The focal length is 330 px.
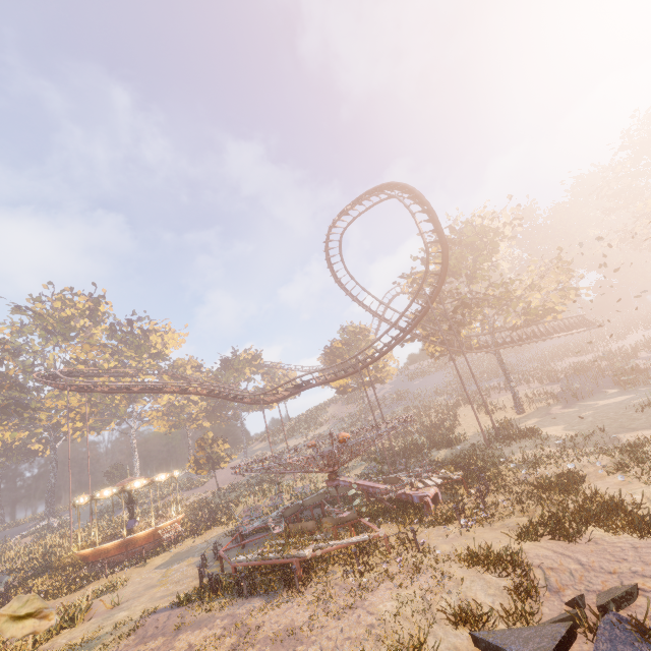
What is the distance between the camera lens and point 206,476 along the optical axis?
52.4 metres

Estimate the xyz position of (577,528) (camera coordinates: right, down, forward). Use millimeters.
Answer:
(7003, 5645, 9055)

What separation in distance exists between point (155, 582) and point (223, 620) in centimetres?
936

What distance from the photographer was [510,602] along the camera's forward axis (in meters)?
7.12

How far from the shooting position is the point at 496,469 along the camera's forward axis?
16734 mm

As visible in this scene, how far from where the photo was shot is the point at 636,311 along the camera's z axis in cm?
6469

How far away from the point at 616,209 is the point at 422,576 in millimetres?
62895

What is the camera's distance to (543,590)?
7.23m

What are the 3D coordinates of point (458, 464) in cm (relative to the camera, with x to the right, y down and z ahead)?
(779, 814, 1909)

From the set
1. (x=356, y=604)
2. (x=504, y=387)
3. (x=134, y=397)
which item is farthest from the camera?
(x=134, y=397)

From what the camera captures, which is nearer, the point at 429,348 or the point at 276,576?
the point at 276,576

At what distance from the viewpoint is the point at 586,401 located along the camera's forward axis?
1099 inches

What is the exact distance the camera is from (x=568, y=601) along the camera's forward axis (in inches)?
262

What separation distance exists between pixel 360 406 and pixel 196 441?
107ft

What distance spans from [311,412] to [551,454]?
63.1 m

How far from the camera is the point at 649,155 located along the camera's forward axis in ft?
140

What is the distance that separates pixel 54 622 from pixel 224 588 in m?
12.6

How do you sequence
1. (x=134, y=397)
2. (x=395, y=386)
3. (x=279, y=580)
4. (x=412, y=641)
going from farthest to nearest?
1. (x=395, y=386)
2. (x=134, y=397)
3. (x=279, y=580)
4. (x=412, y=641)

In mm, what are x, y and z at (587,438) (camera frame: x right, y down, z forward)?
(14019, 6070, 17422)

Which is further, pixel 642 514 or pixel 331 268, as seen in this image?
pixel 331 268

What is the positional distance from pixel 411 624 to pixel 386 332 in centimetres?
2004

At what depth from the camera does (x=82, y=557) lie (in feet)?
80.4

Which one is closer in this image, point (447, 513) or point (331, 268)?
point (447, 513)
